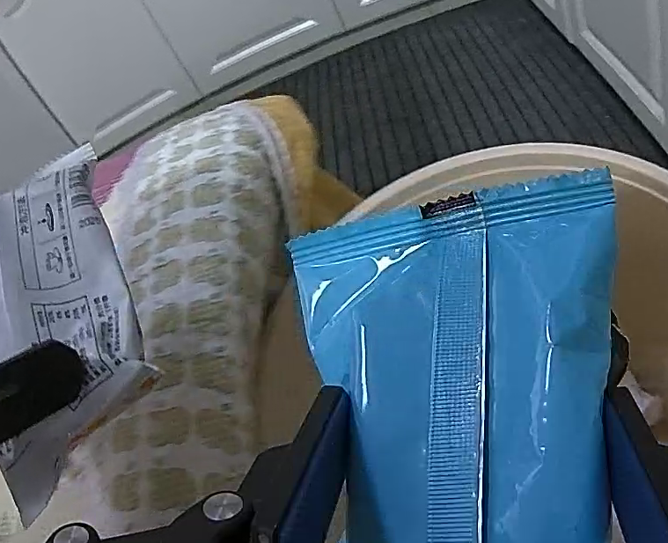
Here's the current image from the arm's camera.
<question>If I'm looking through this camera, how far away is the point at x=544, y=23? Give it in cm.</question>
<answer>113.8 centimetres.</answer>
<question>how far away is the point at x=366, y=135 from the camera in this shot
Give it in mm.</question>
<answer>It's 1142 millimetres away.</answer>
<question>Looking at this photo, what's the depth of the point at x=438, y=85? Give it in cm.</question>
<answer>114.5 centimetres.</answer>
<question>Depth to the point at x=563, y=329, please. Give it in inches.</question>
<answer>4.2 inches.</answer>
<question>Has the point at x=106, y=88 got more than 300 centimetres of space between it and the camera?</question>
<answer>nope</answer>
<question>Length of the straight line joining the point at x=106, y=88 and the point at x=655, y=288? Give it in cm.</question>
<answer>155.8 centimetres or so.</answer>
